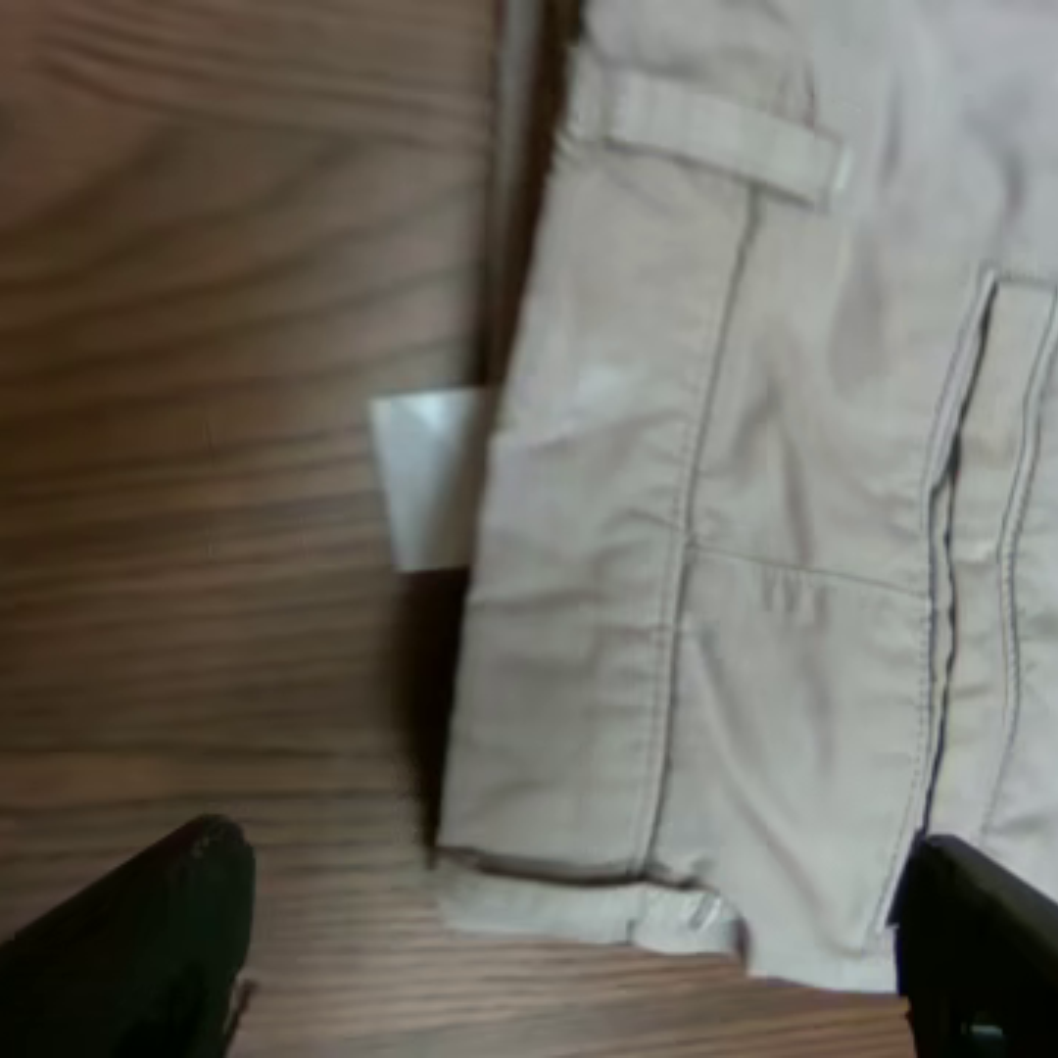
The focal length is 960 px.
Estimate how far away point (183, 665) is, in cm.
19.1
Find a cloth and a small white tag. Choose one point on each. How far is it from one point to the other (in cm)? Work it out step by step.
Cloth: at (1000, 545), depth ≈ 19.6 cm
Small white tag: at (433, 424), depth ≈ 19.7 cm
Offset across the image ≈ 11.9 cm
Depth offset = 19.7 − 19.6 = 0.1 cm
Straight-line distance = √(offset across the image² + depth offset²) = √(11.9² + 0.1²) = 11.9 cm
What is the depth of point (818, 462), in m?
0.184
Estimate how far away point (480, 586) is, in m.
0.171
